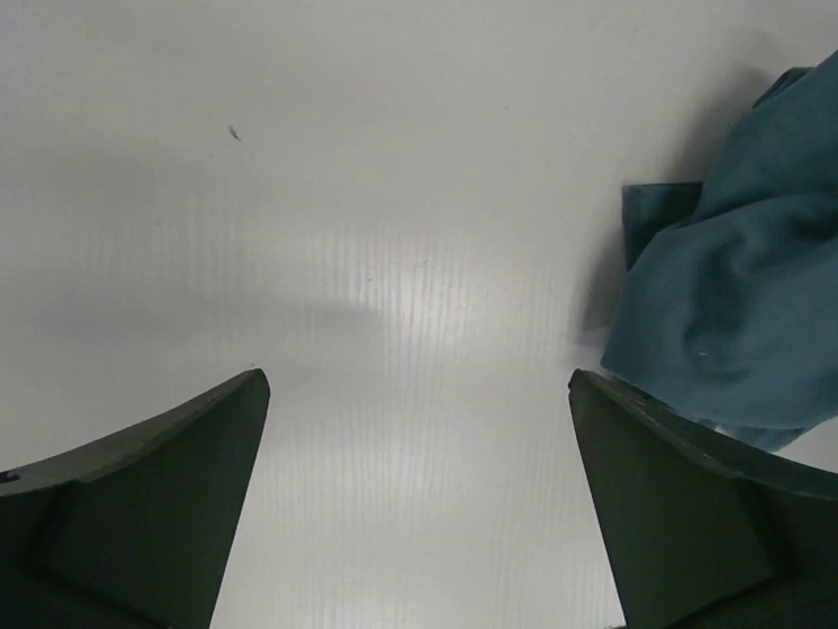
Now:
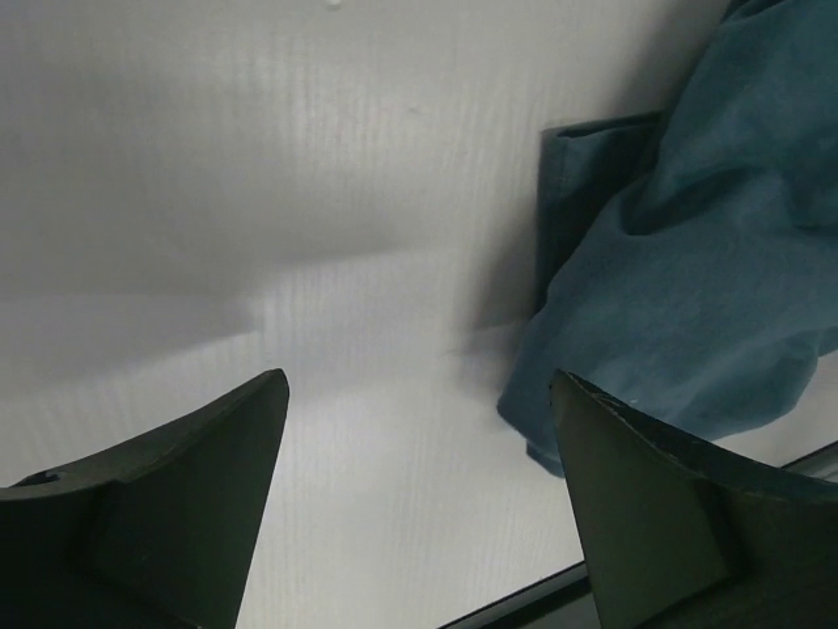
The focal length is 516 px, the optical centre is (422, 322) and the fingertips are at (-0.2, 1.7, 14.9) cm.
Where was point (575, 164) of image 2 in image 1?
[648, 202]
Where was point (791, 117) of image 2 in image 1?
[791, 160]
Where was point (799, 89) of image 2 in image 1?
[791, 145]
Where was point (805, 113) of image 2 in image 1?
[800, 160]
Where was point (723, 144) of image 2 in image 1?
[746, 181]
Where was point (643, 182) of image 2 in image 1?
[694, 211]
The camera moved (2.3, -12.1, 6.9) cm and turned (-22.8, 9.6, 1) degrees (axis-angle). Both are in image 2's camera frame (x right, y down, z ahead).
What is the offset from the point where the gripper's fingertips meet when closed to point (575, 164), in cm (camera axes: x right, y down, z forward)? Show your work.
In image 1: (648, 202)
Lens distortion: small
Corrected for the turn = (648, 202) rotated by (22.8, -9.6, -1) degrees = (579, -39)
Parallax in y = -39 − 164 = -203 px
Pixels from centre = -39 − 322 = -361 px
Depth = (focal length × move down − pixels from centre × move ahead) / parallax = (516 × (-12.1) − (-361) × 6.9) / (-203) = (-6243.6 − (-2490.9)) / (-203) = -3752.7 / (-203) = 18.5 cm
Right of the camera = (x − centre x) × depth / focal length = (575 − 422) × 18.5 / 516 = 5.5 cm
Down from the camera = (y − centre y) × depth / focal length = (164 − 322) × 18.5 / 516 = -5.7 cm
From the fingertips = (right, down, depth) − fingertips = (5.5, -5.7, 18.5) − (-0.2, 1.7, 14.9) = (5.7, -7.4, 3.6) cm
Between the fingers? no
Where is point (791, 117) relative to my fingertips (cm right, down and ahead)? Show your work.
In image 1: (791, 160)
Lens distortion: small
Corrected for the turn = (791, 160) rotated by (22.8, -9.6, -1) degrees = (734, -84)
Parallax in y = -84 − 117 = -201 px
Pixels from centre = -84 − 322 = -406 px
Depth = (focal length × move down − pixels from centre × move ahead) / parallax = (516 × (-12.1) − (-406) × 6.9) / (-201) = (-6243.6 − (-2801.4)) / (-201) = -3442.2 / (-201) = 17.1 cm
Right of the camera ≈ 12.4 cm
Down from the camera ≈ -6.9 cm
From the fingertips = (right, down, depth) − fingertips = (12.4, -6.9, 17.1) − (-0.2, 1.7, 14.9) = (12.6, -8.6, 2.2) cm
Between the fingers? no
